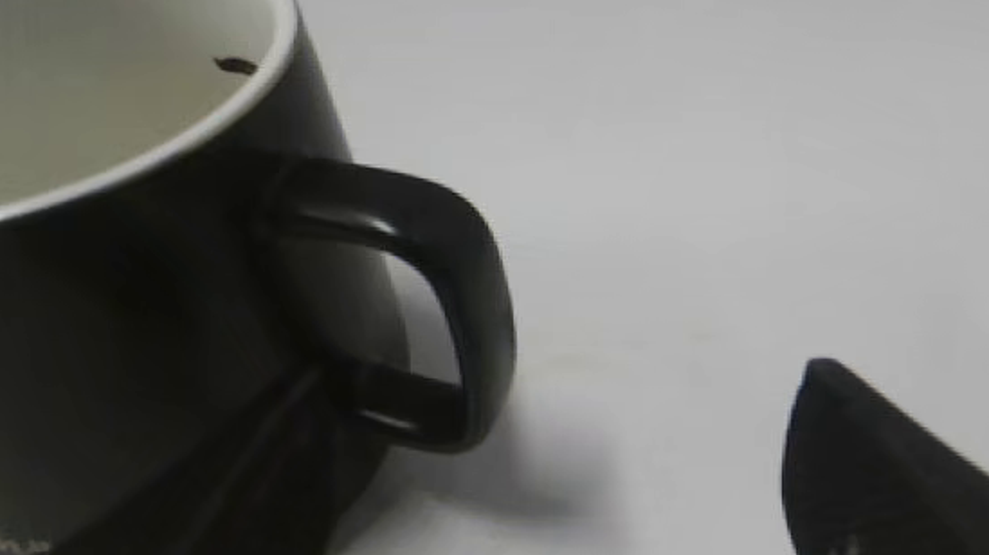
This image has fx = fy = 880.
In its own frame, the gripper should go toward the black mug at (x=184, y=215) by 0.047 m to the left and 0.032 m up.
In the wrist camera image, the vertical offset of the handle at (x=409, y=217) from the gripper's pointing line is 0.029 m up.
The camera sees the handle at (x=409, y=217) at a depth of 0.119 m.
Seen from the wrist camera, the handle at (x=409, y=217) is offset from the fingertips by 0.020 m to the left.
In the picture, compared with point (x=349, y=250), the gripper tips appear lower.
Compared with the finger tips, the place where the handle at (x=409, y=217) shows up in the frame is higher.
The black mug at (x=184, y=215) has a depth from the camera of 0.111 m.
